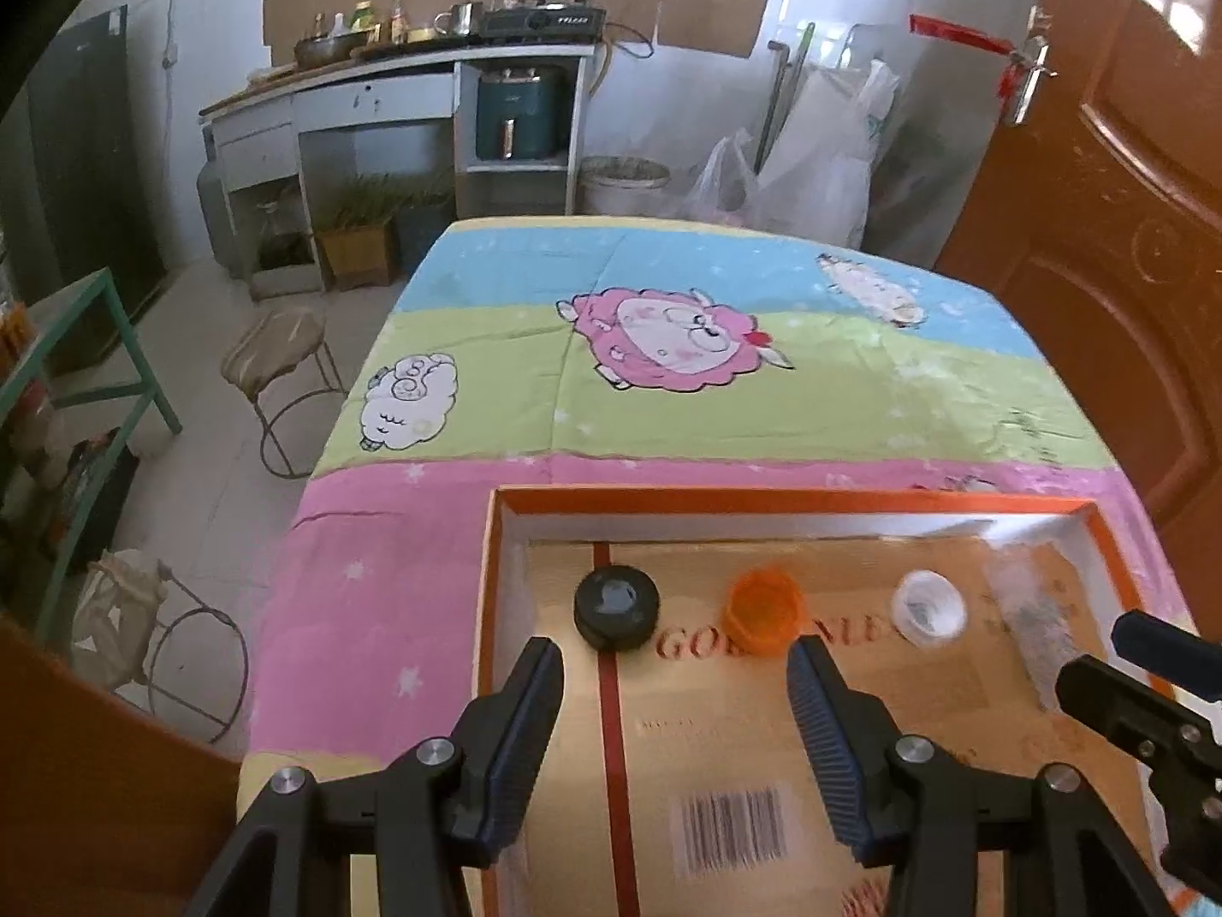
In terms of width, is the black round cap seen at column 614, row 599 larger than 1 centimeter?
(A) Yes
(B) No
(A)

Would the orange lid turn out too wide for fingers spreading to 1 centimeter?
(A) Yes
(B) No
(A)

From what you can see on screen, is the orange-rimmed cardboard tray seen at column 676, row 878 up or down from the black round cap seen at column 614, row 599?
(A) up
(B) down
(B)

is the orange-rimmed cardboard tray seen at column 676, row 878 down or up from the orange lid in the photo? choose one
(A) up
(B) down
(B)

